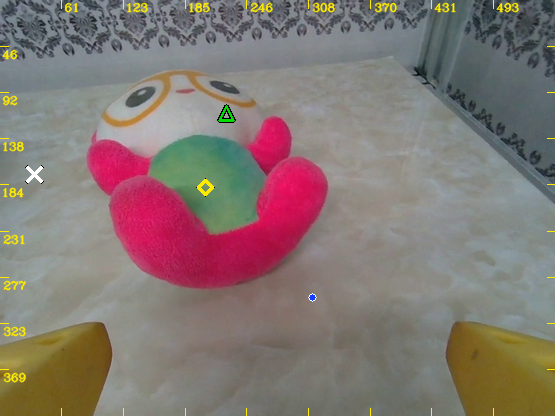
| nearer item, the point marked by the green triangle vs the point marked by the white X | the point marked by the green triangle |
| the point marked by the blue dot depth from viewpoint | 20.1 centimetres |
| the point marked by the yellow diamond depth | 18.4 centimetres |
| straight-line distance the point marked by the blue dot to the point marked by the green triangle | 13.2 centimetres |
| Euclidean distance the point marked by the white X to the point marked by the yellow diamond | 21.5 centimetres |
